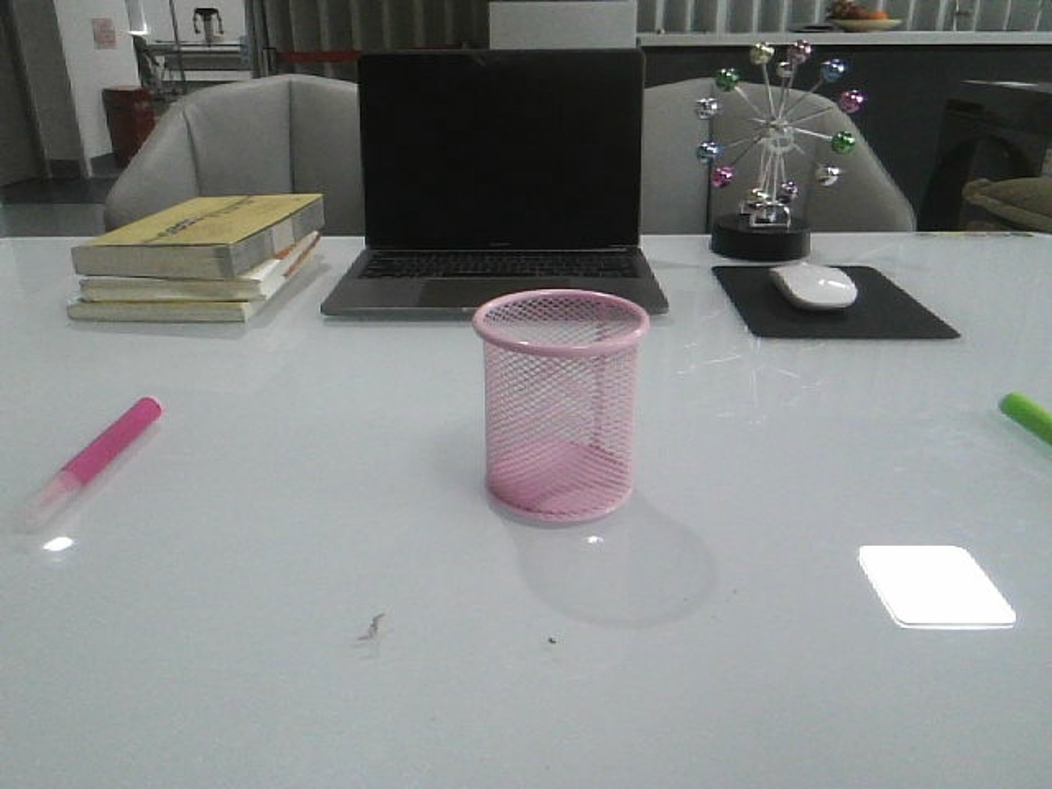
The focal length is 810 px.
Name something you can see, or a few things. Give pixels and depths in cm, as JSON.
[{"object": "pink highlighter pen", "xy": [145, 413], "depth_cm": 50.5}, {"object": "middle cream book", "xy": [262, 280], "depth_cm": 70.4}, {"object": "olive cushion seat", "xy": [1033, 194], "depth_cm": 155.0}, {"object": "white computer mouse", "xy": [816, 286], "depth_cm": 69.4}, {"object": "ferris wheel desk toy", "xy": [765, 229], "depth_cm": 85.7}, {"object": "dark grey laptop", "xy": [485, 176], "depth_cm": 87.3}]
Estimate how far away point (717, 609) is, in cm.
35.6
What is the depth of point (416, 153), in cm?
86.9
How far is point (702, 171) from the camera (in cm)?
113.7
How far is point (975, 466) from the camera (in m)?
0.461
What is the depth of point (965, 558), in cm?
38.7
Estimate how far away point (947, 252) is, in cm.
87.5
